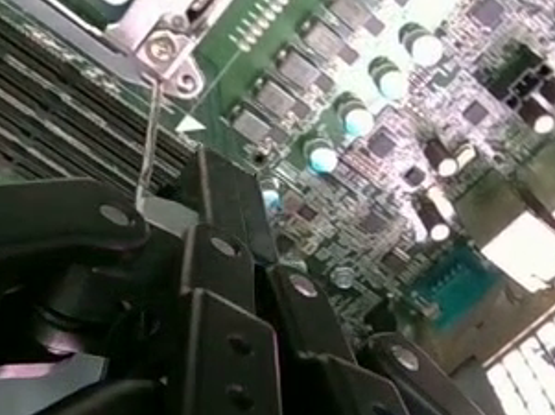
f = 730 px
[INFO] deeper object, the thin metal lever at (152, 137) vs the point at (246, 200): thin metal lever at (152, 137)
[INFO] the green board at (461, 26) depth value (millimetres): 215
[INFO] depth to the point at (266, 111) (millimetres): 217
